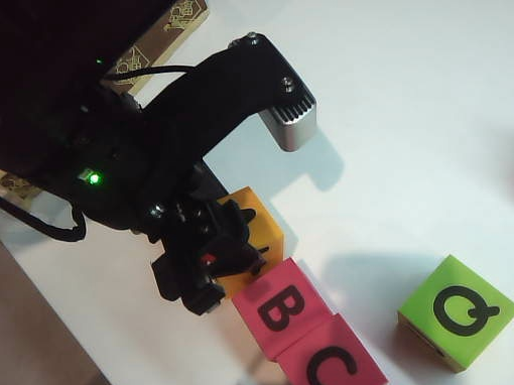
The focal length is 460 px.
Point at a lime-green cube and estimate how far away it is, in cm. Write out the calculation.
Position in the image: (458, 312)
Edges: (429, 343), (485, 280)
Apparent size = sqrt((485 - 429)^2 + (343 - 280)^2) = 84 px
Actual size: about 5.1 cm
Depth = focal length * actual size / apparent size = 460 * 5.1 / 84 = 27.9 cm
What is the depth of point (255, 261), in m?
0.306
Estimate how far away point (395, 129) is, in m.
0.381
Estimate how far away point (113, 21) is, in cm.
16.3
